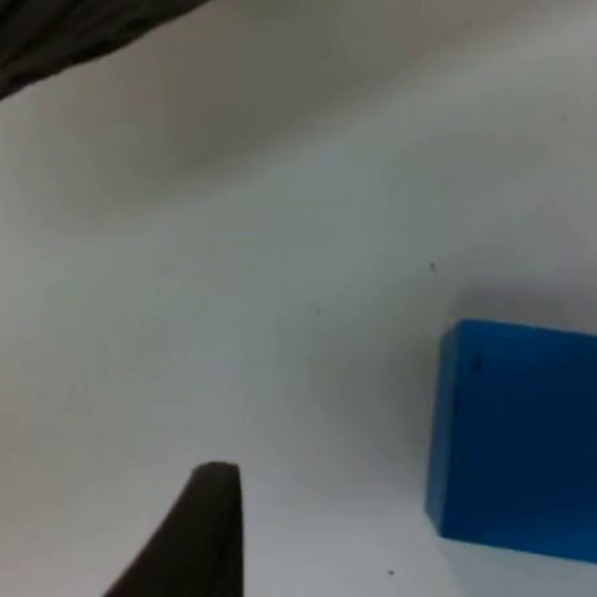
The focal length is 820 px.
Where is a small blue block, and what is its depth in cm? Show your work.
Location: (557, 425)
Endpoints: (543, 552), (571, 334)
Apparent size = √((571 - 543)² + (552 - 334)²) = 220 px
Real size ≈ 4.9 cm
Depth = focal length × real size / apparent size = 820 × 4.9 / 220 = 18.3 cm
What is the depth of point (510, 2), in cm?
24.3
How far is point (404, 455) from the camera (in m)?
0.229
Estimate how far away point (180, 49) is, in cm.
25.1
